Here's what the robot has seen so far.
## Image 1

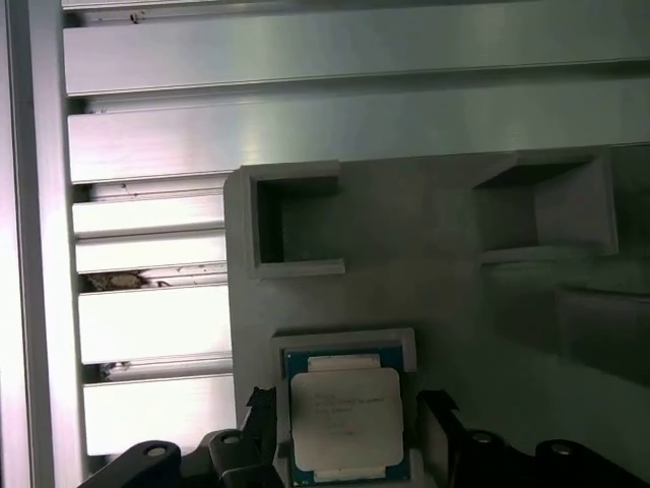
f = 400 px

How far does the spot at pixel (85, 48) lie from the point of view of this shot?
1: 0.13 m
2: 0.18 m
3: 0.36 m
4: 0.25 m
2
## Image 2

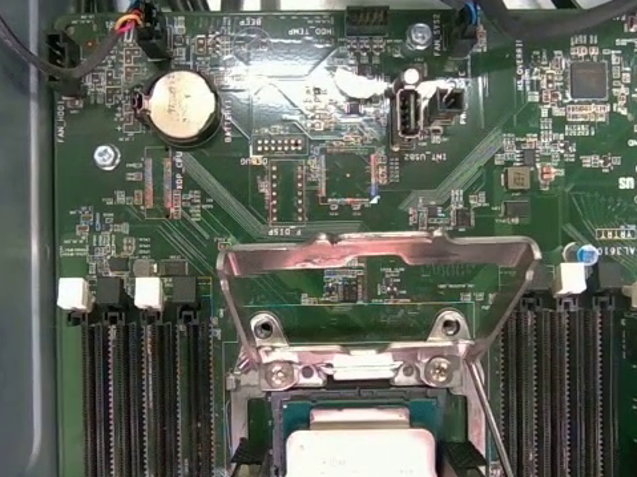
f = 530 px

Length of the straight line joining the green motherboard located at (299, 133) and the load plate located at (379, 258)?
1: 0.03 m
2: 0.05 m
2
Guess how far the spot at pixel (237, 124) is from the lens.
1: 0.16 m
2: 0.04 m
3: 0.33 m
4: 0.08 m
1
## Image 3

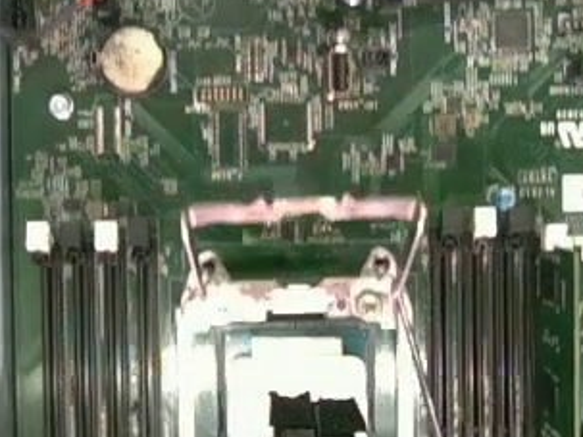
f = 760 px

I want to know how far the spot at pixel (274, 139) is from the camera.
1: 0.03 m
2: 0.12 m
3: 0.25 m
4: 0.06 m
3
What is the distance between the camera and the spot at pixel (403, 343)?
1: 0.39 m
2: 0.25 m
2
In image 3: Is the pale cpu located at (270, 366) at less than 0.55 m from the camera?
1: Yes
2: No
1
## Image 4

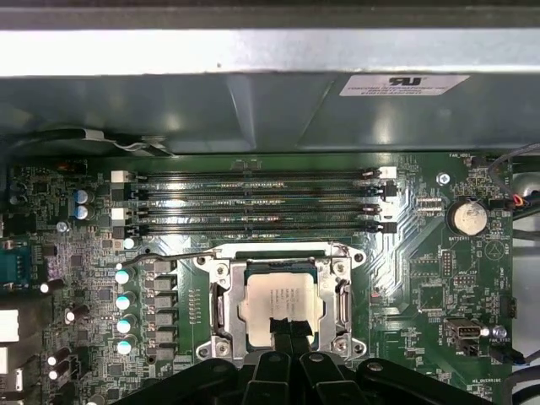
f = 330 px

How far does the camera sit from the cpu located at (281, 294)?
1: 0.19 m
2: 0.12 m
1
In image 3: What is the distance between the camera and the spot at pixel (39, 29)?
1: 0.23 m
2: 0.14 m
1
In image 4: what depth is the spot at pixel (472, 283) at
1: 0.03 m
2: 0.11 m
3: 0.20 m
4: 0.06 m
3
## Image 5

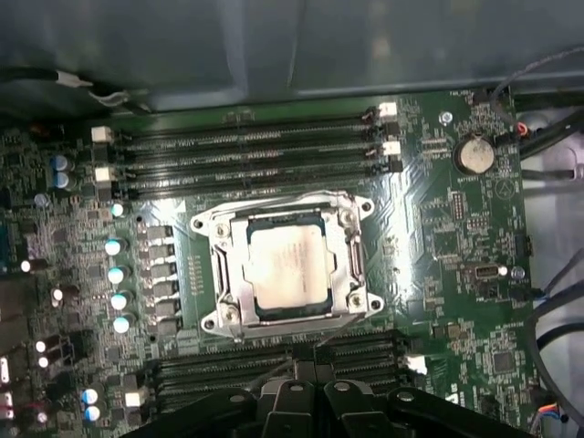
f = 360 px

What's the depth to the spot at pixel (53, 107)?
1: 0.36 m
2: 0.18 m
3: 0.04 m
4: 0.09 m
2
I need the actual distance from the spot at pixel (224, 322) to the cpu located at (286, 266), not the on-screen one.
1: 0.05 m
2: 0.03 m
1
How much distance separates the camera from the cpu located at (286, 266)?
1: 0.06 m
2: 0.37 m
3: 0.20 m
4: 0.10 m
3
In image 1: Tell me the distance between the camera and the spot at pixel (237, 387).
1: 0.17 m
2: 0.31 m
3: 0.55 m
1
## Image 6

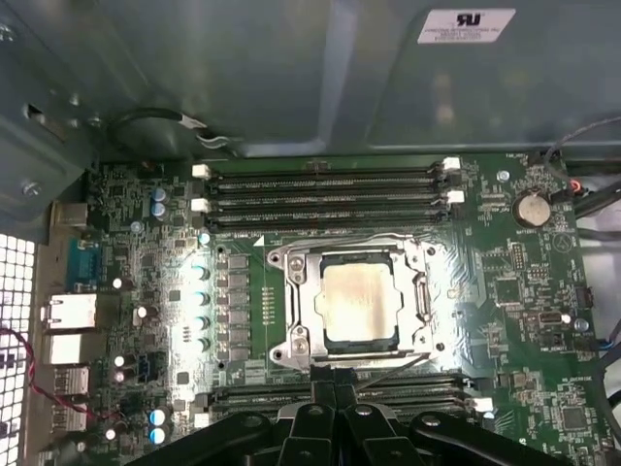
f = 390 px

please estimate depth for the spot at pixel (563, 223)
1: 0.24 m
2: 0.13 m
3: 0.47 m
1
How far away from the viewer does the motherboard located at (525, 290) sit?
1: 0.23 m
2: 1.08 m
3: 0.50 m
1
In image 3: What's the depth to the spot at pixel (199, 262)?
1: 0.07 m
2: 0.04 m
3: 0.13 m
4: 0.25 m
4
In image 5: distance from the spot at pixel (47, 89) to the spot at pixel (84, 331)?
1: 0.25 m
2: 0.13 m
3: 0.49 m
2
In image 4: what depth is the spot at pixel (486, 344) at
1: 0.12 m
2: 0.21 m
2
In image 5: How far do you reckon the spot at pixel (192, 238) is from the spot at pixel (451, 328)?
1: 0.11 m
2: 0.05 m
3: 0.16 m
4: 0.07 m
3
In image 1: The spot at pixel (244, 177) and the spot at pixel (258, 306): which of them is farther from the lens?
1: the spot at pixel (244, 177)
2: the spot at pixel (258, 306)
2
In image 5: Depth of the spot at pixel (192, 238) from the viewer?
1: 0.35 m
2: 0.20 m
2
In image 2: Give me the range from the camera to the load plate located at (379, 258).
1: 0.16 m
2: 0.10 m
1
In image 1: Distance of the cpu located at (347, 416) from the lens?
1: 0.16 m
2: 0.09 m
1
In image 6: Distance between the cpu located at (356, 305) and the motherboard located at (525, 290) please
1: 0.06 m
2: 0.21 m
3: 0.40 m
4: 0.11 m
4
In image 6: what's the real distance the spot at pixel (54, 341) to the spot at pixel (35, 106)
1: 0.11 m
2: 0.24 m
1
